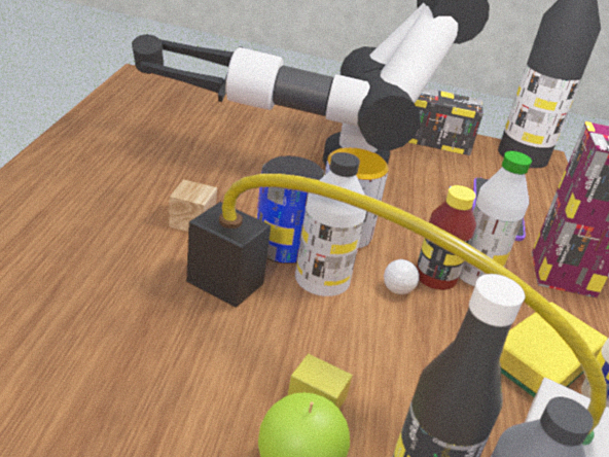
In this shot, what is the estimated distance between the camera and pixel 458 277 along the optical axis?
0.78 meters

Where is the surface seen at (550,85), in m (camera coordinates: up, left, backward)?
(0.220, -0.381, -1.003)

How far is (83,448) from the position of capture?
1.772 ft

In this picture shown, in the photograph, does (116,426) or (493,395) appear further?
(116,426)

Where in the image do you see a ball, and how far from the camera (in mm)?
(400, 277), 735 mm

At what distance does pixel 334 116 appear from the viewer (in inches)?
33.05

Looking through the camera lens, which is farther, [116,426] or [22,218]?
[22,218]

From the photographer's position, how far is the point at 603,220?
2.451 ft

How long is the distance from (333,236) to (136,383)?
9.69 inches

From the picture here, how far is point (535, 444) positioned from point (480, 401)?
45 mm

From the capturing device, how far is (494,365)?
0.43 meters

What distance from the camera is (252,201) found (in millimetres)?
883

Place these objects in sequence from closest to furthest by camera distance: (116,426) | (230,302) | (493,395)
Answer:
(493,395) < (116,426) < (230,302)

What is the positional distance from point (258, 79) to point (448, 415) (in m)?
0.52

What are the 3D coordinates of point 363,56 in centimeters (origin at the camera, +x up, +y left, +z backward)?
(24.2, -8.3, -91.6)

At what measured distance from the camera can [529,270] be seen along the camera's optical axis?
0.84 metres

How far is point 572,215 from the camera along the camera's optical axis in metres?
0.75

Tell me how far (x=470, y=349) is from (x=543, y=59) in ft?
2.34
